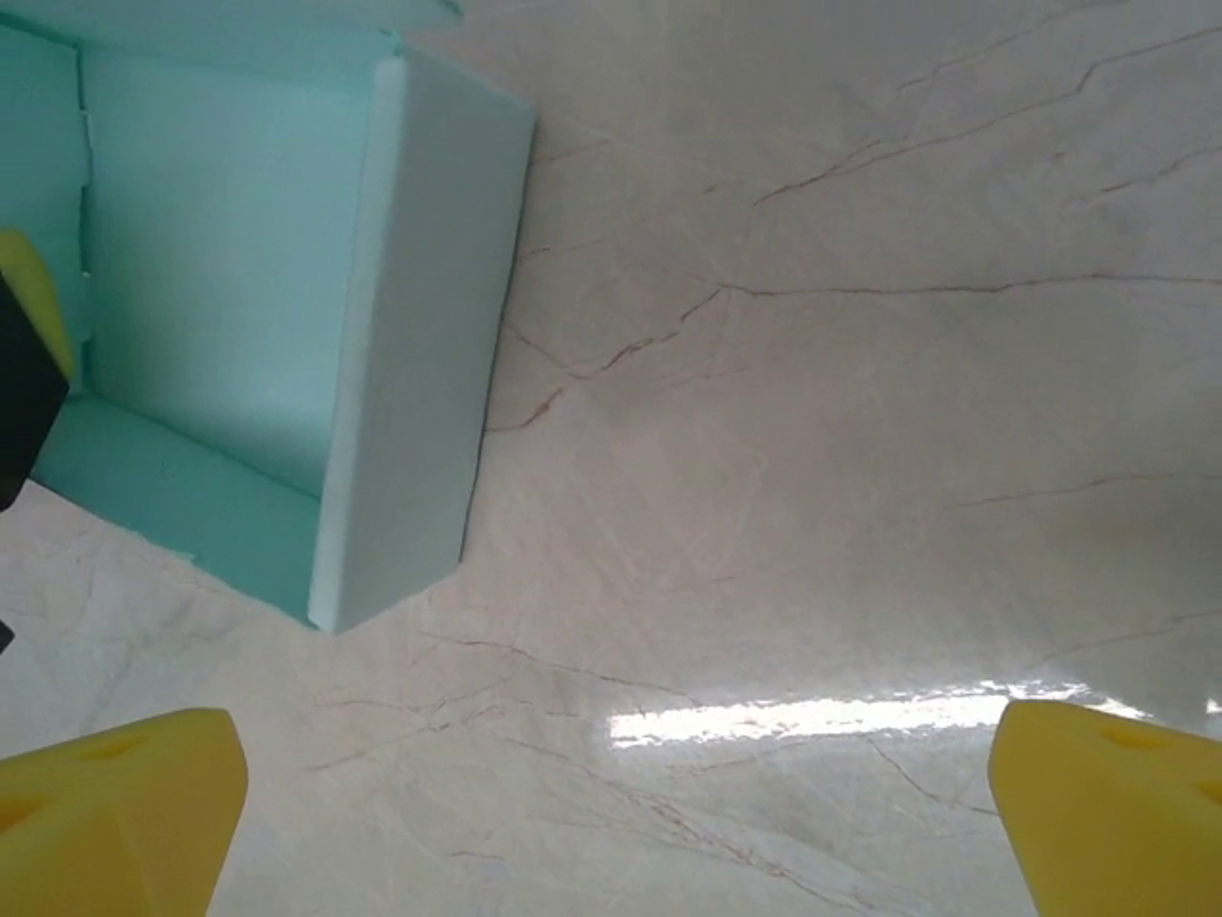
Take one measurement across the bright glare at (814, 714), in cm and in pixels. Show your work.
Real span ≈ 9.4 cm
Edge pixels: (610, 726), (1111, 697)
Span in the image = √((1111 - 610)² + (726 - 697)²) = 502 px
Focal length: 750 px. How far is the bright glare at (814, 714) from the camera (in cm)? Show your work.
Depth = focal length · real span / span in the image = 750 · 9.4 / 502 = 14.0 cm
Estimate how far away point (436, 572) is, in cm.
16.6
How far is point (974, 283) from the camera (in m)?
0.12
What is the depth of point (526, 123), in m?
0.14
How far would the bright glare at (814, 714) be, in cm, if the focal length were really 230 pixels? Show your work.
Depth = focal length · real span / span in the image = 230 · 9.4 / 502 = 4.3 cm
